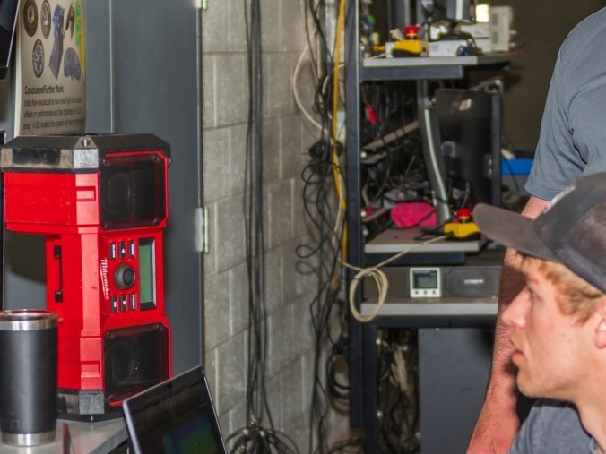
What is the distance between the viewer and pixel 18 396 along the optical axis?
8.06ft

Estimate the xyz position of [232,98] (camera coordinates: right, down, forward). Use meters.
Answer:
(-0.20, -0.36, 4.64)

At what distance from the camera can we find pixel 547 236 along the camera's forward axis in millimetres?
1986

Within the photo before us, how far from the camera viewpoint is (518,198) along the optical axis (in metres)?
5.57

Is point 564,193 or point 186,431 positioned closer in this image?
point 564,193

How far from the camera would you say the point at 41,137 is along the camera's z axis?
2.80m

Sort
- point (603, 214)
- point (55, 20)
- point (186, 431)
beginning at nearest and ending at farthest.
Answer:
point (603, 214) → point (186, 431) → point (55, 20)

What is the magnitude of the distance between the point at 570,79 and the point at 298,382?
8.57ft

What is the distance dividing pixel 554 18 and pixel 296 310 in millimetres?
2105

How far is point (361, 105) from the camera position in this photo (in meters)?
4.95

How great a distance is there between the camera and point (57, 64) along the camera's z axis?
3634 millimetres

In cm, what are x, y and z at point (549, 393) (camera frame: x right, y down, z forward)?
(30, 20, 200)

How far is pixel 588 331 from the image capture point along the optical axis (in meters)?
1.95

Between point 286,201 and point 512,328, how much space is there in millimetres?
3190

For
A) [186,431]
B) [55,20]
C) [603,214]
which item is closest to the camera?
[603,214]

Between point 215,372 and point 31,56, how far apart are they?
4.13ft

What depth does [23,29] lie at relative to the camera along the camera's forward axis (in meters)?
3.42

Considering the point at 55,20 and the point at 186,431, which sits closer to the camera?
the point at 186,431

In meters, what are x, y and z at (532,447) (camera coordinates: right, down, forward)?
(0.31, 0.29, 2.21)

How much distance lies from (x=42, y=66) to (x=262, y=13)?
1.54 metres

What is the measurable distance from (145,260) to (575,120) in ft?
2.61

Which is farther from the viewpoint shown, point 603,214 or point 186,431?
point 186,431

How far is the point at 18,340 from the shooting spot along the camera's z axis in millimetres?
2464
